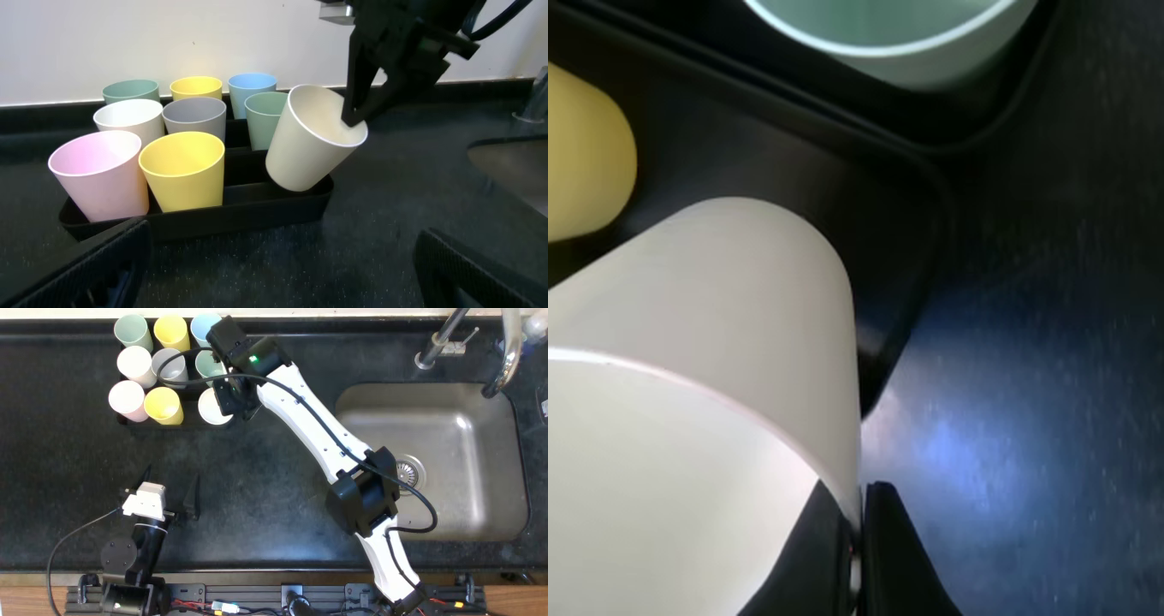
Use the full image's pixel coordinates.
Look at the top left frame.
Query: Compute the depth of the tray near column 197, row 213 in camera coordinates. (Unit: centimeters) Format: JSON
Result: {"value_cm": 26.0}
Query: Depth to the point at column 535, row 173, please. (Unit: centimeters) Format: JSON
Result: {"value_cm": 38.5}
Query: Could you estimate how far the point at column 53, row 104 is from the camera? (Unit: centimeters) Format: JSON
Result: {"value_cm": 46.3}
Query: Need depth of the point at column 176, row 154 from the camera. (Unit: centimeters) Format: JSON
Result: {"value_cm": 28.9}
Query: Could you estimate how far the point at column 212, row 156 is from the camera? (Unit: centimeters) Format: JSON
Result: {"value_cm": 28.3}
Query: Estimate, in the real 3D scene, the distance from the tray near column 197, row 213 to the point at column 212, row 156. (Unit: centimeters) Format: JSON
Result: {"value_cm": 5.8}
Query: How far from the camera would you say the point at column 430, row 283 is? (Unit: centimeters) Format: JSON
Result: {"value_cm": 8.1}
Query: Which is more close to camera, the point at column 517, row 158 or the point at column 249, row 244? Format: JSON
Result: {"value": "point at column 249, row 244"}
